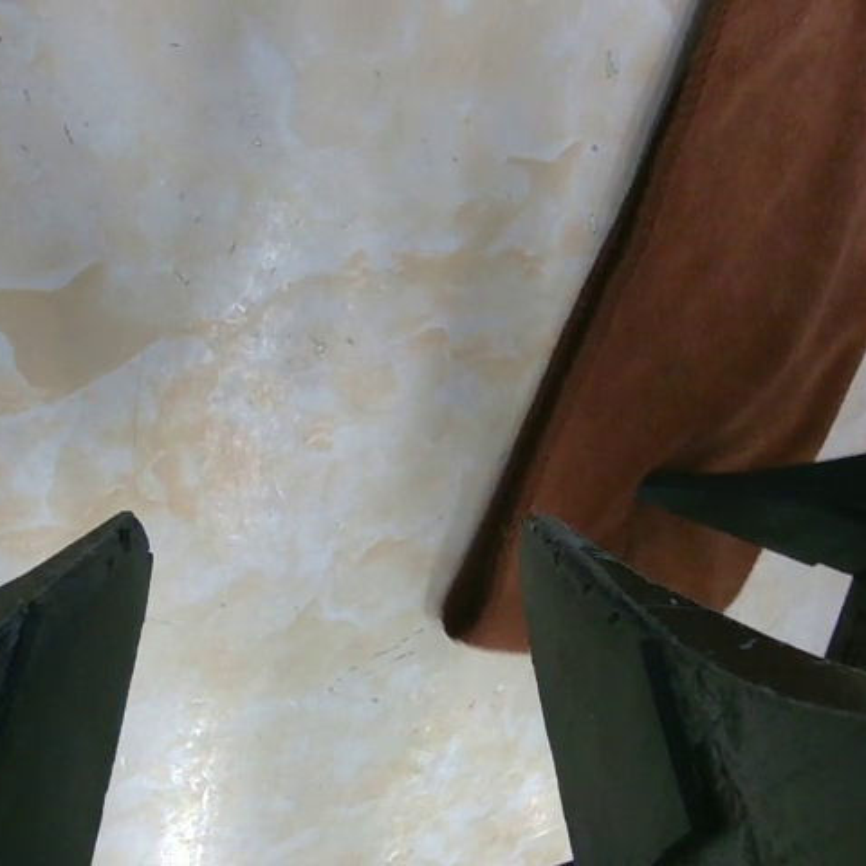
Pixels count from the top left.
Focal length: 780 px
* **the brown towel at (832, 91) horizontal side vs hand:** Right
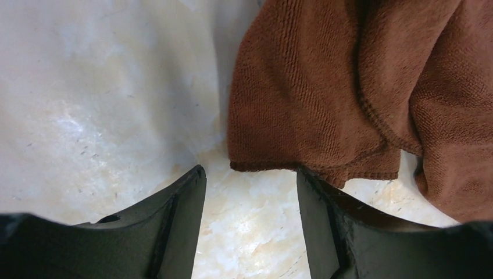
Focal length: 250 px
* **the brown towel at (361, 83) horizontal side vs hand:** Right
